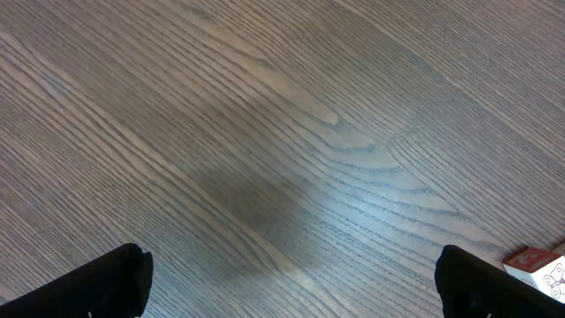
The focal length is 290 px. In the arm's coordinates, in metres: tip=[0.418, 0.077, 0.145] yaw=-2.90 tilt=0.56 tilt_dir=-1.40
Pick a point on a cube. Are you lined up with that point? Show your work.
Cube: at (536, 264)
Spot straight below the gripper: (274, 216)
Offset right in the image ≈ 0.208 m
Offset up in the image ≈ -0.035 m
Image right, in the arm's axes = (cos(yaw), sin(yaw)) = (cos(-2.90), sin(-2.90)) = (-0.971, -0.239)
Image up, in the arm's axes = (-sin(yaw), cos(yaw)) = (0.239, -0.971)
Move = offset right × image right + offset up × image up = 0.208 × (-0.971, -0.239) + (-0.035) × (0.239, -0.971) = (-0.210, -0.016) m
New position = tip + move = (0.418, 0.077) + (-0.210, -0.016) = (0.208, 0.061) m
Length of the move = √((-0.210)² + (-0.016)²) = 0.211 m
Lined up (within 0.02 m)? 0.211 ≥ 0.02, so no
